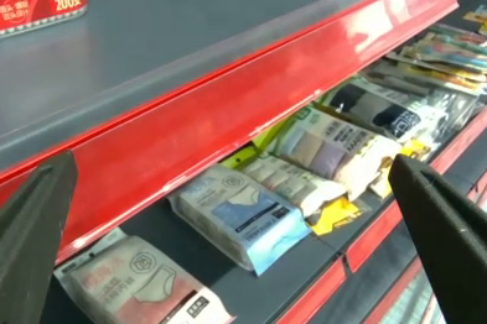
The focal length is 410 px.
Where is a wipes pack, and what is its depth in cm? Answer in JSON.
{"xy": [250, 223], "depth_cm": 61.0}
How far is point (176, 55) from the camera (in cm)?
19.7
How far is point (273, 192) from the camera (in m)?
0.661
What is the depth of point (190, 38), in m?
0.211
